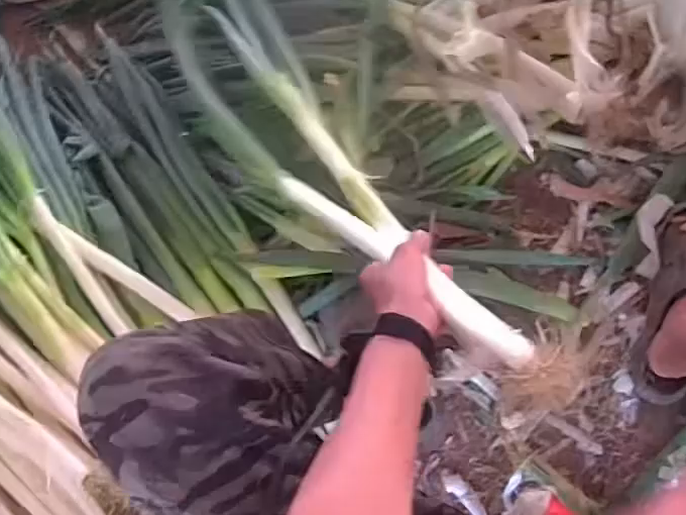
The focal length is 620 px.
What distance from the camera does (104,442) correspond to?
1.388ft

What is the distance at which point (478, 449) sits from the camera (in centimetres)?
80.0

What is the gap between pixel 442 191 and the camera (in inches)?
34.97

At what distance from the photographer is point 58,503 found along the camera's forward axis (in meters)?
0.646

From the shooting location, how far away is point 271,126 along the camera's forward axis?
88.6cm

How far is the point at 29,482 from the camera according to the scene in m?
0.652

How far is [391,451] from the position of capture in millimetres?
421

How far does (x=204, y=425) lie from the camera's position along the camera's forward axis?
17.29 inches

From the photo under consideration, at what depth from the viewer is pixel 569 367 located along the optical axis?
795 mm
